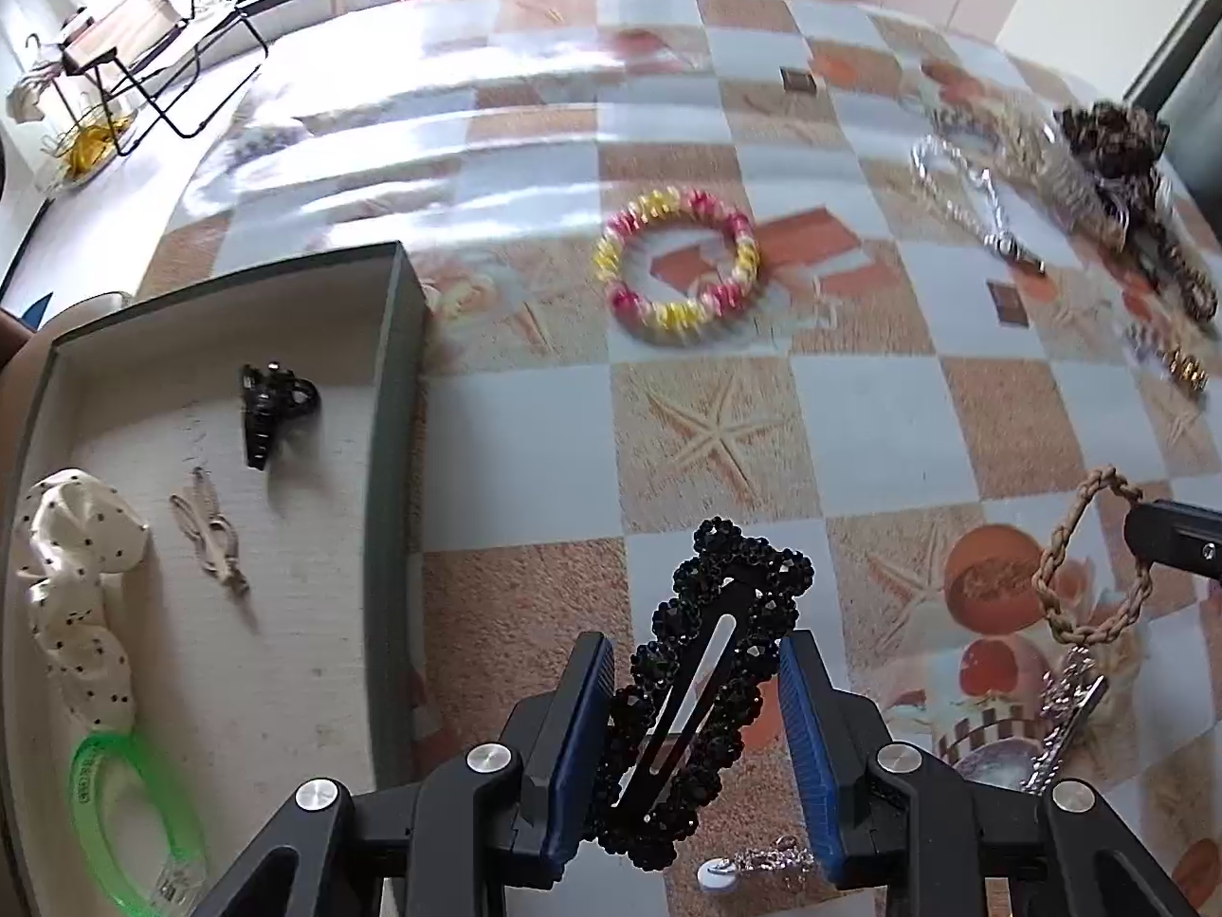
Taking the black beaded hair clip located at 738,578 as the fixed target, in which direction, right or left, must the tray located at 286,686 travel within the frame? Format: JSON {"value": "right"}
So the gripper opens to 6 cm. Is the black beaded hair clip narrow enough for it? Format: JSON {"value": true}
